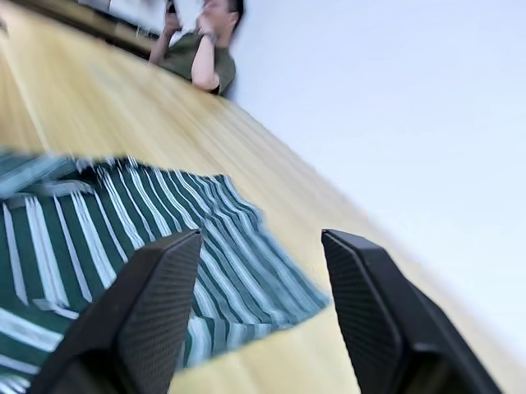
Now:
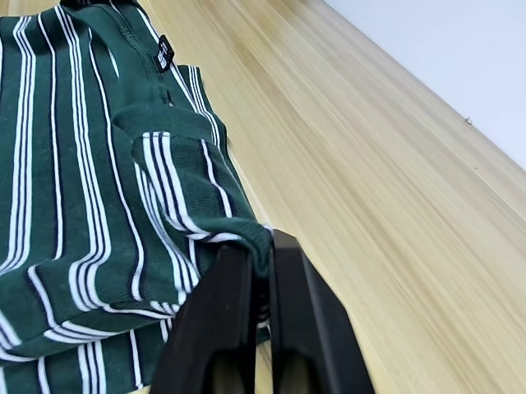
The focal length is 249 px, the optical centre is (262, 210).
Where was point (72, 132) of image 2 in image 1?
[114, 205]
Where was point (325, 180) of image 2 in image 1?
[274, 234]
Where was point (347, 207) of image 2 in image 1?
[290, 251]
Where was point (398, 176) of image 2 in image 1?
[315, 229]
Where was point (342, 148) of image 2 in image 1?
[279, 212]
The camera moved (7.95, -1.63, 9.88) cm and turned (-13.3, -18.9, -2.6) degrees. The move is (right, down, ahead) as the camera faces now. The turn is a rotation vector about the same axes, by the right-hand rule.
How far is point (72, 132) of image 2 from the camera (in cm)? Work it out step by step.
Same point in image 1: (114, 205)
Lens distortion: small
Without the rotation = (114, 205) rotated by (13.3, 18.9, 2.6) degrees = (209, 145)
Parallax in x = 209 - 72 = 137 px
Pixels from centre = 209 - 262 = -53 px
Depth = (focal length * move right - pixels from centre * move ahead) / parallax = (249 * 7.95 - (-53) * 9.88) / 137 = (1979.55 - (-523.64)) / 137 = 2503.19 / 137 = 18.3 cm
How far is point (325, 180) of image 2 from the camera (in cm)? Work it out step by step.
Same point in image 1: (274, 234)
Lens distortion: small
Without the rotation = (274, 234) rotated by (13.3, 18.9, 2.6) degrees = (362, 178)
Parallax in x = 362 - 325 = 37 px
Pixels from centre = 362 - 262 = 100 px
Depth = (focal length * move right - pixels from centre * move ahead) / parallax = (249 * 7.95 - 100 * 9.88) / 37 = (1979.55 - 988) / 37 = 991.55 / 37 = 26.8 cm
